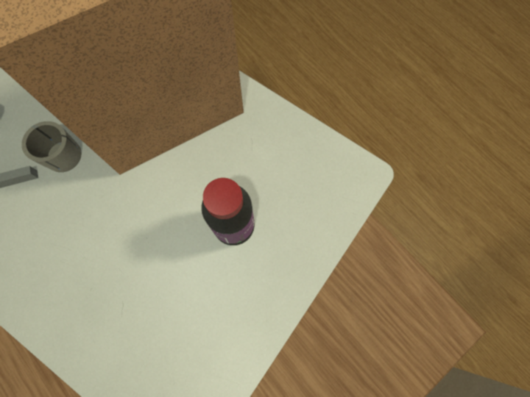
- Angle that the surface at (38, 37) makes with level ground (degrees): 90
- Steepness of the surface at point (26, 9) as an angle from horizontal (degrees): 0
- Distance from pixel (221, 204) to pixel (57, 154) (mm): 197
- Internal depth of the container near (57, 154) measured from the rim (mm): 35
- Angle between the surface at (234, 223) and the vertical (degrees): 22
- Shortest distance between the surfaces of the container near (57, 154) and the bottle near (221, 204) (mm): 159
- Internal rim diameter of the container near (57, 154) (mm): 35
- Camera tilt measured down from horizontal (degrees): 74
